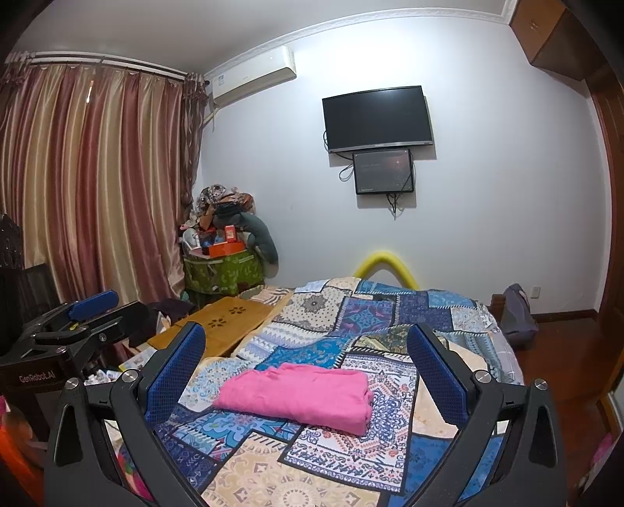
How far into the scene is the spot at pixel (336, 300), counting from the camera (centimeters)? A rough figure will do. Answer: 92 centimeters
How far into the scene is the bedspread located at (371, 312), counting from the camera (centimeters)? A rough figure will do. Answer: 83 centimeters
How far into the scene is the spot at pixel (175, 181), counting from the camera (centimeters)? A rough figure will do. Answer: 189 centimeters
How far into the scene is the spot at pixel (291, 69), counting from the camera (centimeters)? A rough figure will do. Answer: 149 centimeters
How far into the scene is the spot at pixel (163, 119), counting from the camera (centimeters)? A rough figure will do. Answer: 168 centimeters
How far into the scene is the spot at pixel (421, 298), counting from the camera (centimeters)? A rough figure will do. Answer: 84 centimeters
